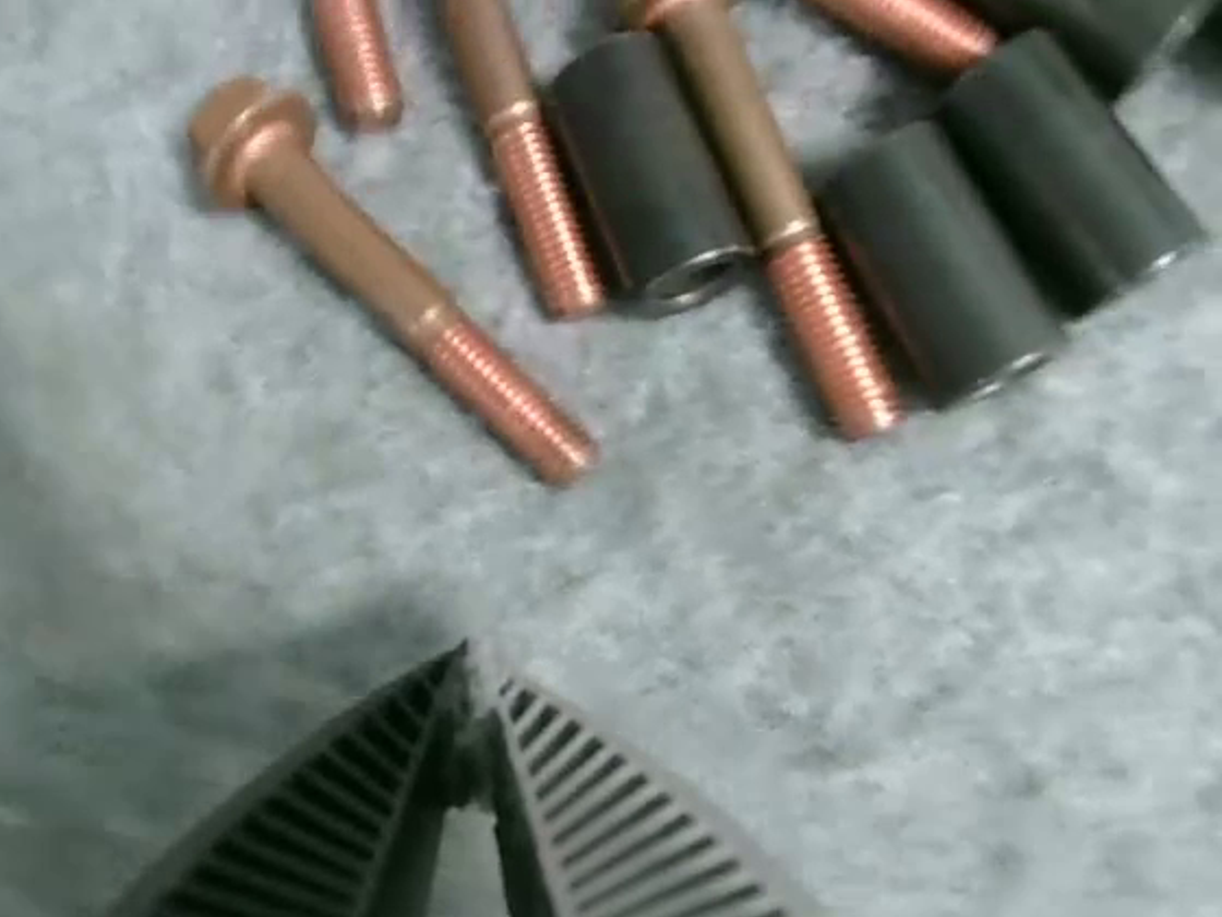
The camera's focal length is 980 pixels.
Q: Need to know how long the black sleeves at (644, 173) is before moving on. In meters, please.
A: 0.035
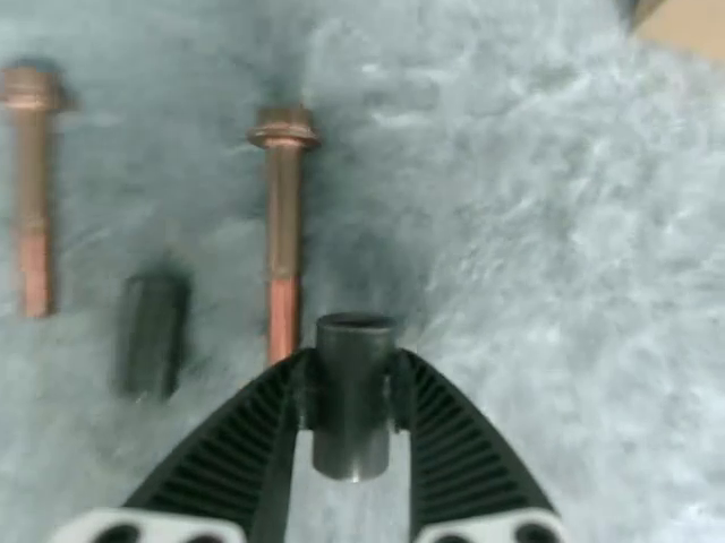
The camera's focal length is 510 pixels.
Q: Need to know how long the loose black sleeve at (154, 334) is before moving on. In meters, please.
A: 0.040
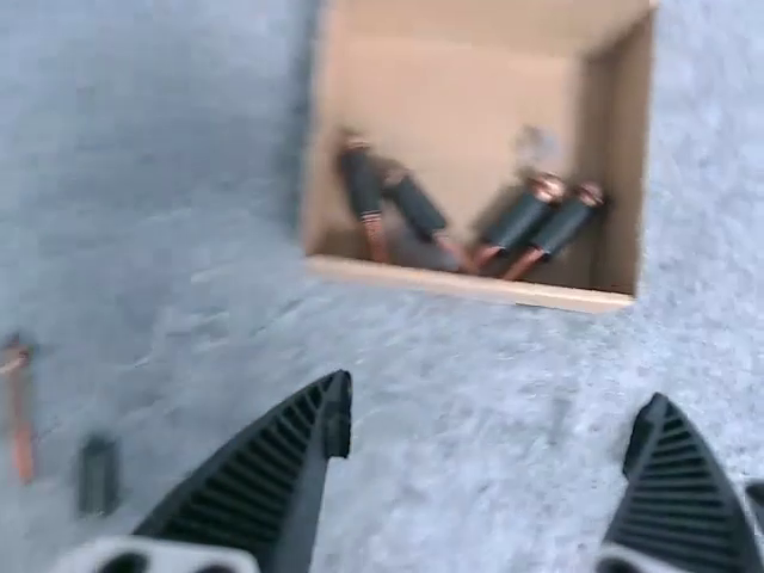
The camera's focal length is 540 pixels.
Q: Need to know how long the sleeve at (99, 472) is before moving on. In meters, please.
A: 0.043
